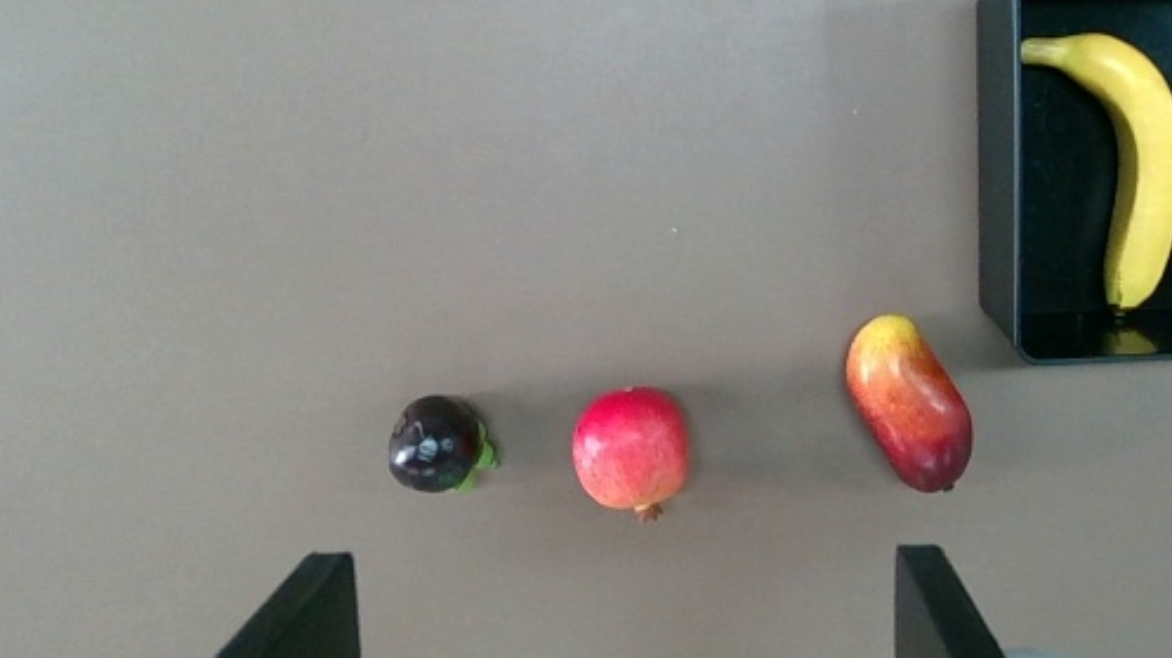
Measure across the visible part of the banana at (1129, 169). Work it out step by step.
Real span ≈ 16.1 cm
Edge pixels: (1083, 35), (1164, 268)
Span in pixels = √((1164 − 1083)² + (268 − 35)²) = 247 px
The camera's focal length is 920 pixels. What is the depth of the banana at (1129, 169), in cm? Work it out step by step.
Distance = focal length × real span ÷ span in pixels = 920 × 16.1 ÷ 247 = 60.0 cm
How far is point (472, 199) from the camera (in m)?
0.625
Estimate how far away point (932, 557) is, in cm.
14.6
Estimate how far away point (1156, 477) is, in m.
0.641
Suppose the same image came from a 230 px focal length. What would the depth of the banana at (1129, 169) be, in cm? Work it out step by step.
Distance = focal length × real span ÷ span in pixels = 230 × 16.1 ÷ 247 = 15.0 cm
